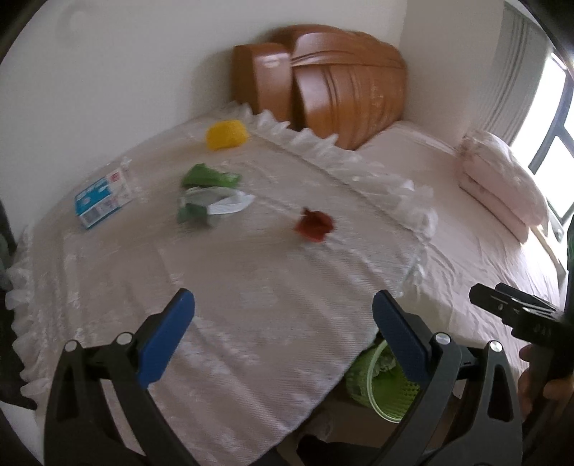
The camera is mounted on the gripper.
how wide would u say the red wrapper @ (314, 227) is
Answer in cm. Answer: 4.1
